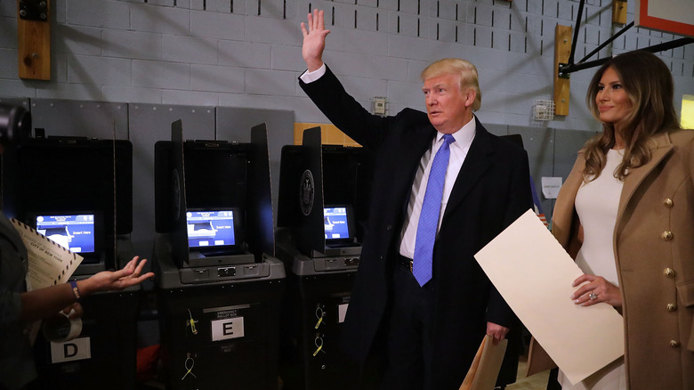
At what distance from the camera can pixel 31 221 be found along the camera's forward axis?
2393 mm

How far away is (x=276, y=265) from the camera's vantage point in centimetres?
256

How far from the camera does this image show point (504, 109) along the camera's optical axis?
4.39 m

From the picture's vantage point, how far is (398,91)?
12.9 ft

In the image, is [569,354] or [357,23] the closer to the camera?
[569,354]

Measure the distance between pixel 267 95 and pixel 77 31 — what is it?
1.25m

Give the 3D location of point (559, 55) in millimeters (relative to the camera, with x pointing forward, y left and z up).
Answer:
(4539, -2025, 1329)

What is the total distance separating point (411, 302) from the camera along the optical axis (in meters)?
1.77

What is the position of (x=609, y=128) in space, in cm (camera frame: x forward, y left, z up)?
(161, -89, 22)

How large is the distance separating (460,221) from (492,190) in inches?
6.8

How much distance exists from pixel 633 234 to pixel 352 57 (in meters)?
2.74

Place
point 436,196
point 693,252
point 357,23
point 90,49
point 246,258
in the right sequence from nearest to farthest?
point 693,252 < point 436,196 < point 246,258 < point 90,49 < point 357,23

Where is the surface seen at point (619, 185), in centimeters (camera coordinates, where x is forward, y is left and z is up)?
(149, -85, 3)

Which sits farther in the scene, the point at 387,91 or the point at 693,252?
the point at 387,91

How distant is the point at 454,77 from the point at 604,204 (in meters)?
0.70

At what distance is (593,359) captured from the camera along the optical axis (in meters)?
1.49

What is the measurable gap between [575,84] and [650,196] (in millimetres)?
3714

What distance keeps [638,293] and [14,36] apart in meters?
3.46

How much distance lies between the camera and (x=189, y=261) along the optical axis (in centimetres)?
240

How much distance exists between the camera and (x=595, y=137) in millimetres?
1650

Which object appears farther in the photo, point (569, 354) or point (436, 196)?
point (436, 196)

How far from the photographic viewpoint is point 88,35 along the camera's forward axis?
3018 millimetres

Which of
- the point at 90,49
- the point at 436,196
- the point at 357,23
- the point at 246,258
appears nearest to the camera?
the point at 436,196
